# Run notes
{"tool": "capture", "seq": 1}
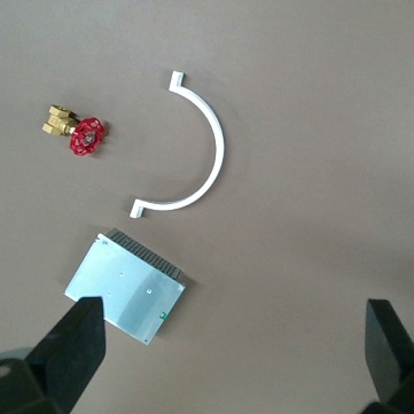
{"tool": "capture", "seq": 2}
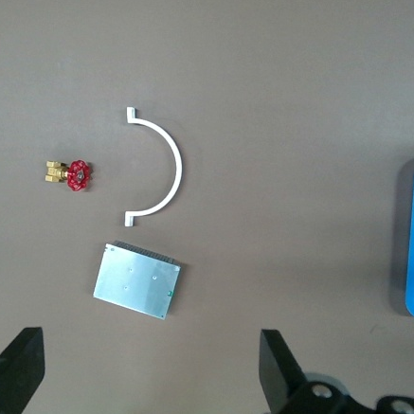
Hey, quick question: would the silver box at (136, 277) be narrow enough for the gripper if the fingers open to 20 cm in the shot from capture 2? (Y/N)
Y.
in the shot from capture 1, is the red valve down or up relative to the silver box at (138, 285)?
Up.
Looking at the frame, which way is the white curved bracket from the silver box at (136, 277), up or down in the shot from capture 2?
Up.
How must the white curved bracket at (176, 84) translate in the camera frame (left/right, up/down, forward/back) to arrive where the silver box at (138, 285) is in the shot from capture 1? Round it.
5 cm to the left, 26 cm down and 1 cm forward.
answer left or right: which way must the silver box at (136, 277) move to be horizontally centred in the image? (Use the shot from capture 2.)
Right.
